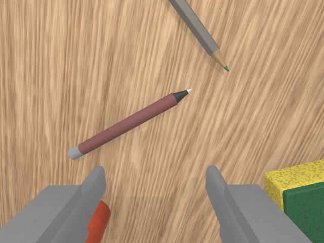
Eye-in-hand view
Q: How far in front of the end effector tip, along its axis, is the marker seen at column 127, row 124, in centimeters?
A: about 2.4 cm
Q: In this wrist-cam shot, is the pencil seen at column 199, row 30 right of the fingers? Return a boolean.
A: true
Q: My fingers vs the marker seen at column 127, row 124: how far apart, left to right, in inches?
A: 1.0 in to the left
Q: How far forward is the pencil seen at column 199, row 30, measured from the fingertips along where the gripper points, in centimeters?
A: about 2.4 cm
